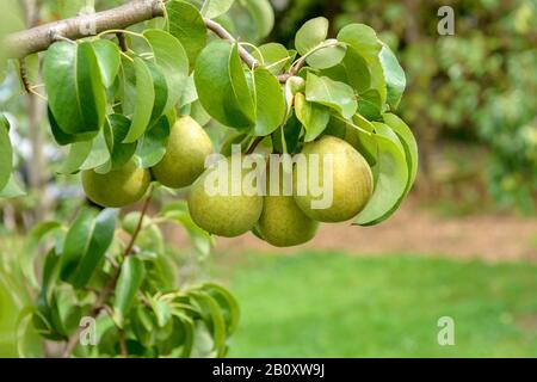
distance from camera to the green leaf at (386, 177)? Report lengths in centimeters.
about 124.8 cm
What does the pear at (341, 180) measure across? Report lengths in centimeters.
about 6.8 cm
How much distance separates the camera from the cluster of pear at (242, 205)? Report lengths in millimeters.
about 1224 mm
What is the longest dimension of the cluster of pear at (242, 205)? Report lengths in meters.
about 0.239 m
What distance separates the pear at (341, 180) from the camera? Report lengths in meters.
about 1.195 m
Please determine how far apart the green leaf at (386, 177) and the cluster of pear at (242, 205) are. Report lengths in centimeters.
about 12.5 cm
